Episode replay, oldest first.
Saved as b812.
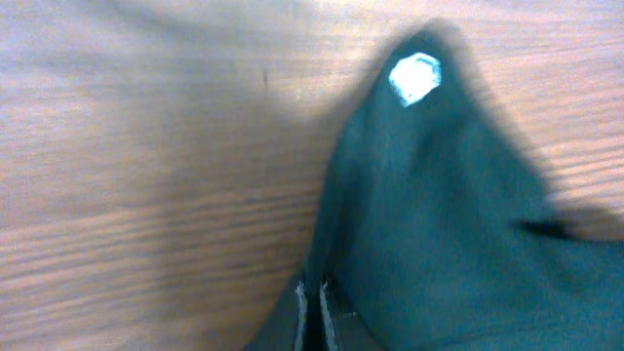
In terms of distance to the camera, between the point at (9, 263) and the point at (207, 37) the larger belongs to the point at (207, 37).
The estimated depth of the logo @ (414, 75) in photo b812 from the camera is 0.16m.
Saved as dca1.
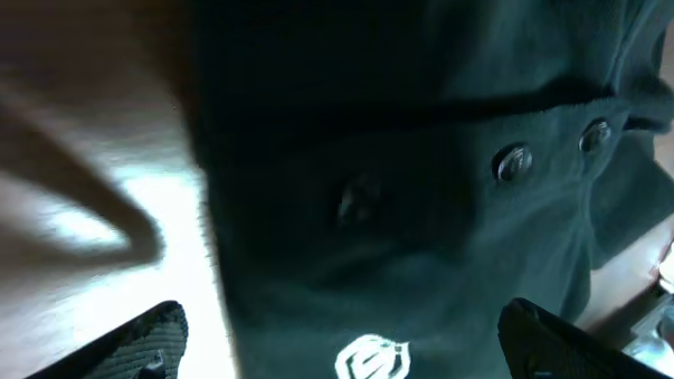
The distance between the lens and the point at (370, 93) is 0.11m.
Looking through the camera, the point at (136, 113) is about 0.09m away.
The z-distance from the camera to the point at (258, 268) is 0.12m.
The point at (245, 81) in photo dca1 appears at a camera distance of 0.09m.
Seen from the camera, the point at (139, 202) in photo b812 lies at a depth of 0.13m.
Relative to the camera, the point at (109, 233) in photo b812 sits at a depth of 0.13m.
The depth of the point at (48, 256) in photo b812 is 0.12m.
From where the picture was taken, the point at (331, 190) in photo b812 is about 0.14m away.
